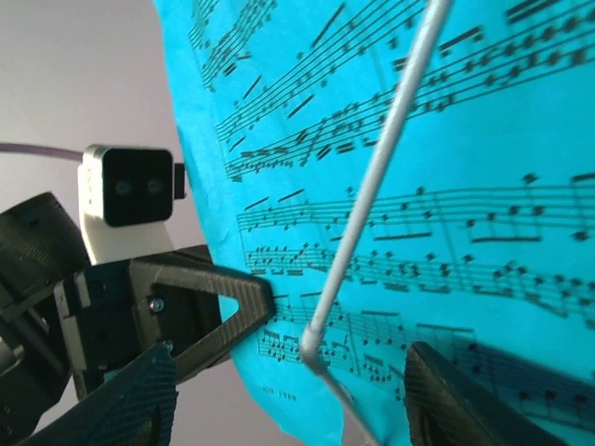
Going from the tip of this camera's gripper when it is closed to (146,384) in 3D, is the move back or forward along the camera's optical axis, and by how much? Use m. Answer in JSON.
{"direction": "back", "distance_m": 0.021}

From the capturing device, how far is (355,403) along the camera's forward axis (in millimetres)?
133

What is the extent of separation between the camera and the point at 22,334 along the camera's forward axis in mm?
248

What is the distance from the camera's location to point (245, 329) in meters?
0.168

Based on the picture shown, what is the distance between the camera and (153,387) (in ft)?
0.252

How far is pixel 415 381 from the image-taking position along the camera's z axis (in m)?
0.085

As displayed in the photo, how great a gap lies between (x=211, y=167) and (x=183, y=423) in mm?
619

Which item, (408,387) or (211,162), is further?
(211,162)

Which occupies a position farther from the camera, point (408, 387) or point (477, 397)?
point (408, 387)

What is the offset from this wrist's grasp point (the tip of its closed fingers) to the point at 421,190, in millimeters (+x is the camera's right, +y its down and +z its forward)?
(30, -42, -1)

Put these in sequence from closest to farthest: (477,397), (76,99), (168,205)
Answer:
(477,397)
(168,205)
(76,99)

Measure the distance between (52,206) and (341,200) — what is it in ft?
0.728

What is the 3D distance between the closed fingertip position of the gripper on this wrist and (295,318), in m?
0.060

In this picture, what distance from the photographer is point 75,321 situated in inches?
7.31

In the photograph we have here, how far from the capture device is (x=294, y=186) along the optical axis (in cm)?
13.4

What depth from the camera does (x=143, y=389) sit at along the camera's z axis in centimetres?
7.3

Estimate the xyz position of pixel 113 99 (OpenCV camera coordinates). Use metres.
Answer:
(-0.287, -0.192, 0.613)

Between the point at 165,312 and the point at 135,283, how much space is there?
0.068 ft

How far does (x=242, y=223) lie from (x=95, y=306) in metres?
0.085

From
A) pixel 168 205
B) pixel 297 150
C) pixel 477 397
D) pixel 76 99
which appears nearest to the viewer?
pixel 477 397

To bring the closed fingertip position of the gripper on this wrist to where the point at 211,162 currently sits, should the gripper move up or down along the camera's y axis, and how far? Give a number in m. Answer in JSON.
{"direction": "up", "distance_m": 0.061}

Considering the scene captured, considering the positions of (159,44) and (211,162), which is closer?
(211,162)

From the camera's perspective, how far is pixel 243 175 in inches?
6.14

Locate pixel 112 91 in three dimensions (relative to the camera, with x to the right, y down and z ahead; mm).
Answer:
(-289, -205, 611)

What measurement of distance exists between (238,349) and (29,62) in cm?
59.6

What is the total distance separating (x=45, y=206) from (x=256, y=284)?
0.576ft

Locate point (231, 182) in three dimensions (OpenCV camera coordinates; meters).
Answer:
(-0.027, -0.017, 0.163)
